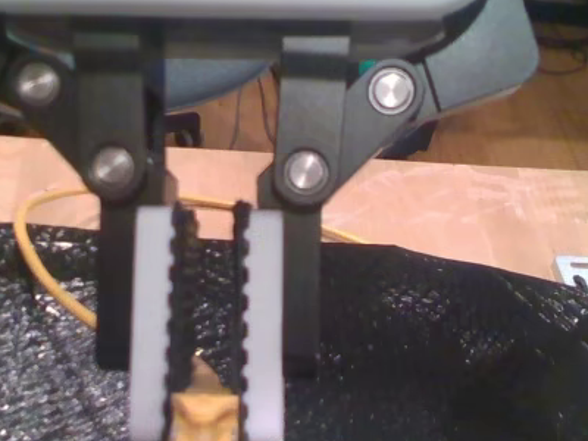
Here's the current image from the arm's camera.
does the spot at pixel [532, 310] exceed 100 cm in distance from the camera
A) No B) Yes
A) No
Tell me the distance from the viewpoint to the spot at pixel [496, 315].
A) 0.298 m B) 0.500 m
B) 0.500 m
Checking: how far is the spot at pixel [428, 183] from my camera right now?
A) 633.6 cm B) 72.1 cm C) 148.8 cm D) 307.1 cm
B) 72.1 cm
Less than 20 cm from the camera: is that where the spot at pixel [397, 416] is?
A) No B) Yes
A) No
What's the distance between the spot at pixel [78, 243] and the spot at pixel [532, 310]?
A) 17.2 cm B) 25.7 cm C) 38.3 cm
B) 25.7 cm
